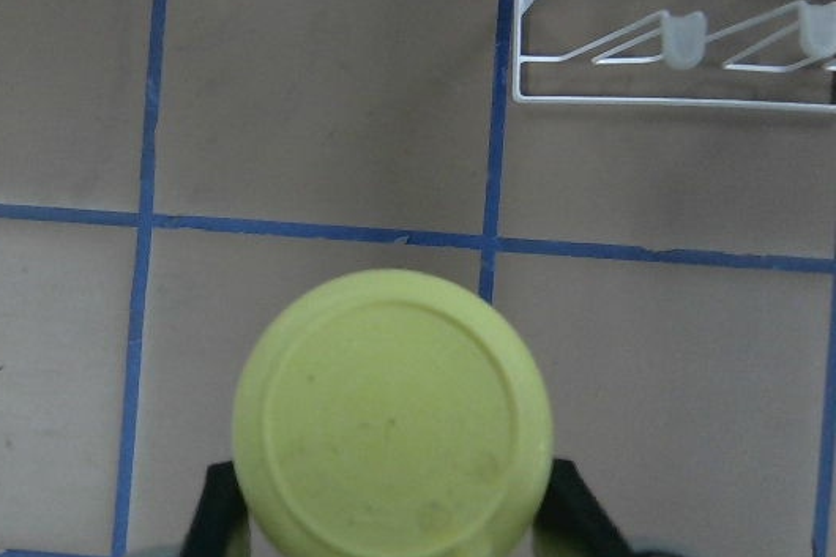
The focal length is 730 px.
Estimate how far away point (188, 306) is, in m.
0.509
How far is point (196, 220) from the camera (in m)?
0.509
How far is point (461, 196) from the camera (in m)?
0.503
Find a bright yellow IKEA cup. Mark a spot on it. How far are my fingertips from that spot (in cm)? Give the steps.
Where the fingertips would meet: pixel (388, 497), depth ≈ 16.0 cm
Bright yellow IKEA cup: pixel (391, 418), depth ≈ 13.1 cm
Forward = object depth - fingertip depth = 13.1 - 16.0 = -2.9 cm
Right of the fingertips ≈ -0.1 cm
Down from the fingertips ≈ -2.5 cm
Total distance = √(forward² + right² + down²) = √((-2.9)² + (-0.1)² + (-2.5)²) = 3.8 cm
